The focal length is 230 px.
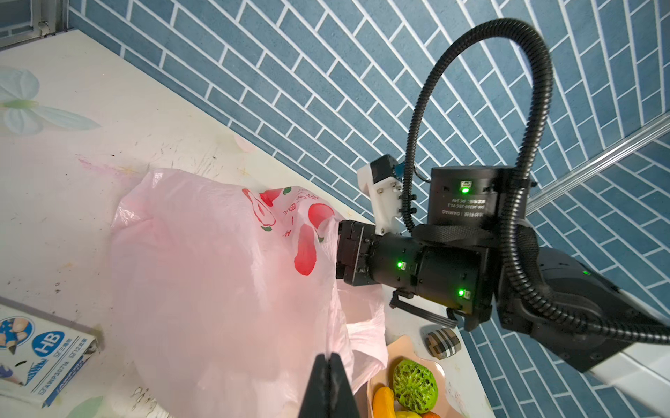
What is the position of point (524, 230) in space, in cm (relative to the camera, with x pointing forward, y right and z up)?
(15.2, 12.7, -0.4)

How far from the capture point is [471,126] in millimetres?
604

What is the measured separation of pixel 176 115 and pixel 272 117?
19.7 centimetres

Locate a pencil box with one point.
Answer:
(43, 362)

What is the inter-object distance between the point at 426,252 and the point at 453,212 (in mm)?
43

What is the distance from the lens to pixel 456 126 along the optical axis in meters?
0.602

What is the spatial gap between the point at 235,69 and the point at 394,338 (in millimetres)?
636

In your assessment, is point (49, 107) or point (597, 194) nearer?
point (49, 107)

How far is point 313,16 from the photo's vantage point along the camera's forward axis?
0.440 m

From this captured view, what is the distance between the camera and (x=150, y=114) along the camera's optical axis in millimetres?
417

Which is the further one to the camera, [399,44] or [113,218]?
[399,44]

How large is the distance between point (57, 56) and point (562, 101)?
3.275 ft

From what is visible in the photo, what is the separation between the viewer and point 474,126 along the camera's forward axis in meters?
0.604

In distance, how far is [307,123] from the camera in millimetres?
577

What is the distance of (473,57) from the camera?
49.5 centimetres

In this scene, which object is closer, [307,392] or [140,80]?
[307,392]

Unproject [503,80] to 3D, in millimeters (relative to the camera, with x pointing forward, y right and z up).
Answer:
(530, 396, 303)

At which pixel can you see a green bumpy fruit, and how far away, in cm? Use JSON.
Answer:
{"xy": [414, 385], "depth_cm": 36.4}

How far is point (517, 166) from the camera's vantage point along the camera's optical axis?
0.449 ft
